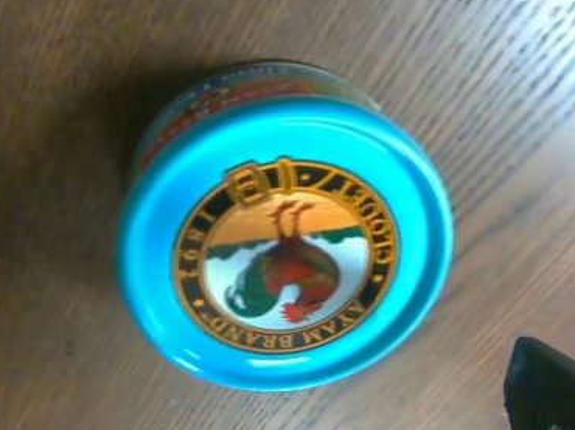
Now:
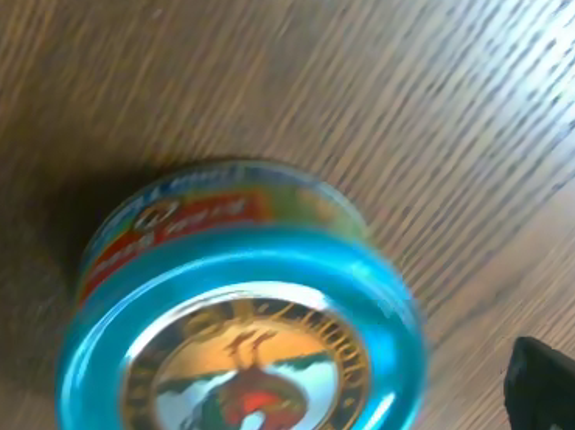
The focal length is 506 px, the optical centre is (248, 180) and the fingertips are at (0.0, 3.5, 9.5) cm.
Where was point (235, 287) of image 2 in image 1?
[282, 154]
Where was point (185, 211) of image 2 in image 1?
[236, 92]
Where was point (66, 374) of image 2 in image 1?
[128, 232]
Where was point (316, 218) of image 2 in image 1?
[354, 99]
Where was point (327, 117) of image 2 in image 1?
[363, 25]
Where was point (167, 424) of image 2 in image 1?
[214, 289]
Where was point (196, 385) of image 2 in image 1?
[241, 252]
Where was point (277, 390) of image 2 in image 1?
[313, 262]
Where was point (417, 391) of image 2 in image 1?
[439, 273]
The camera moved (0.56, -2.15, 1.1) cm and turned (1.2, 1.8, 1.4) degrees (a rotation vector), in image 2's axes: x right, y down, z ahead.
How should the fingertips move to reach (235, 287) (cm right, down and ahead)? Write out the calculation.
In image 1: (282, 154)
Lens distortion: small
Corrected for the turn = (282, 154) rotated by (-1.2, -1.8, -1.4) degrees = (266, 164)
Parallax in y = 164 - 287 = -123 px
Pixels from centre = 164 - 180 = -16 px
Depth = (focal length × move down - pixels from centre × move ahead) / parallax = (506 × (-2.15) - (-16) × 1.1) / (-123) = (-1087.9 - (-17.6)) / (-123) = -1070.3 / (-123) = 8.7 cm
Right of the camera = (x - centre x) × depth / focal length = (235 - 248) × 8.7 / 506 = -0.2 cm
Down from the camera = (y - centre y) × depth / focal length = (287 - 180) × 8.7 / 506 = 1.8 cm
From the fingertips = (right, down, depth) - fingertips = (-0.2, 1.8, 8.7) - (0.0, 3.5, 9.5) = (-0.2, -1.7, -0.8) cm
Between the fingers? no
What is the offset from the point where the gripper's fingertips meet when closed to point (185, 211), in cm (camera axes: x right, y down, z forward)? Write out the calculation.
In image 1: (236, 92)
Lens distortion: small
Corrected for the turn = (236, 92) rotated by (-1.2, -1.8, -1.4) degrees = (218, 103)
Parallax in y = 103 - 211 = -108 px
Pixels from centre = 103 - 180 = -77 px
Depth = (focal length × move down - pixels from centre × move ahead) / parallax = (506 × (-2.15) - (-77) × 1.1) / (-108) = (-1087.9 - (-84.7)) / (-108) = -1003.2 / (-108) = 9.3 cm
Right of the camera = (x - centre x) × depth / focal length = (185 - 248) × 9.3 / 506 = -1.2 cm
Down from the camera = (y - centre y) × depth / focal length = (211 - 180) × 9.3 / 506 = 0.6 cm
From the fingertips = (right, down, depth) - fingertips = (-1.2, 0.6, 9.3) - (0.0, 3.5, 9.5) = (-1.2, -2.9, -0.2) cm
Between the fingers? no
